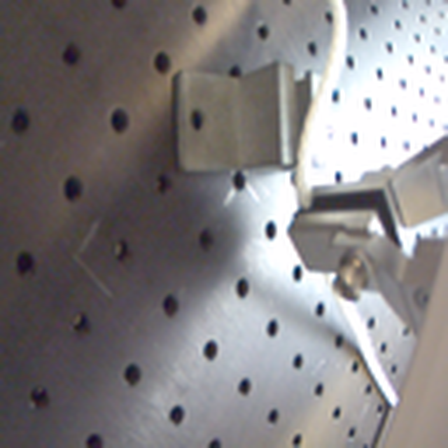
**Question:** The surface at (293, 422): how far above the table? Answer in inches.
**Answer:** 0.0in

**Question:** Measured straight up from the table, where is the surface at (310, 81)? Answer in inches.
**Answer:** 1.0in

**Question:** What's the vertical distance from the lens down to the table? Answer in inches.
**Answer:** 4.8in

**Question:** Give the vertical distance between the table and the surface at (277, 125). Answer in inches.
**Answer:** 1.0in

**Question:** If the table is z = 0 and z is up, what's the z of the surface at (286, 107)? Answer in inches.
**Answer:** 1.1in

